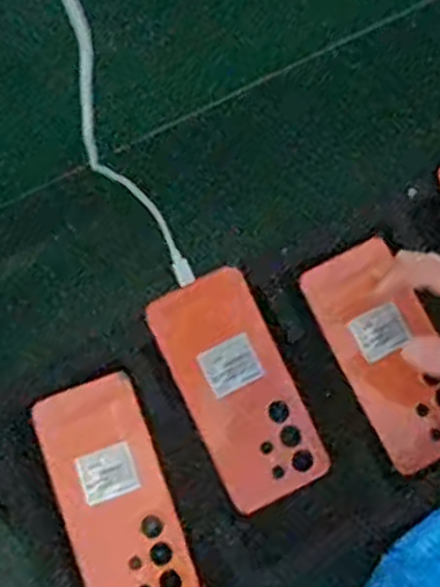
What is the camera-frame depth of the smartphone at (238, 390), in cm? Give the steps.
Opposite edges: (188, 284), (287, 494)
Real size across the line of sight ≈ 17.4 cm
Size in the image = √((287 - 188)² + (494 - 284)²) = 232 px
Focal length ≈ 800 px
Depth = focal length × real size / size in the image = 800 × 17.4 / 232 = 60.0 cm
